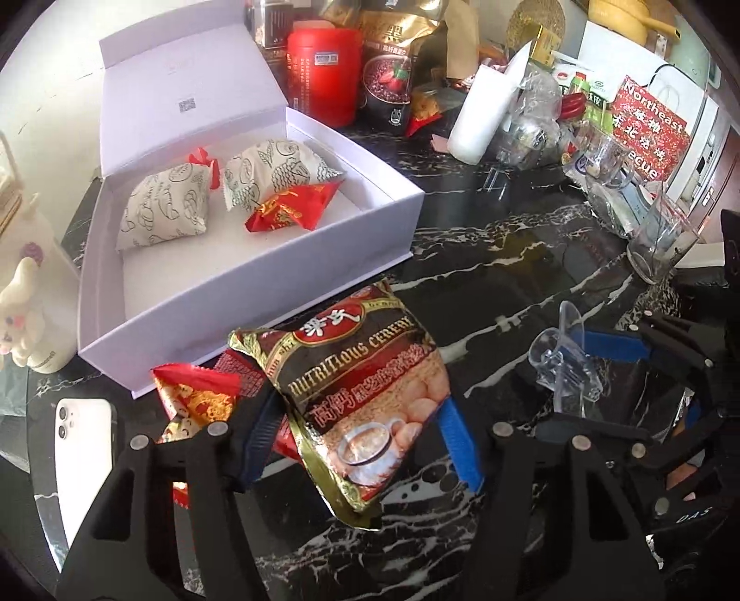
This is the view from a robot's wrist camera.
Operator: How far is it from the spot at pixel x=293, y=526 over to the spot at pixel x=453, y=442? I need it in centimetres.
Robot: 9.7 centimeters.
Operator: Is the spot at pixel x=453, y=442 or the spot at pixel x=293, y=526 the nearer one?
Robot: The spot at pixel x=453, y=442.
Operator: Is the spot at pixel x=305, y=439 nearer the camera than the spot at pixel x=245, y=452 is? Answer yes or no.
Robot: No.
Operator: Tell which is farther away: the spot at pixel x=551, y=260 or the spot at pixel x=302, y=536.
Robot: The spot at pixel x=551, y=260.
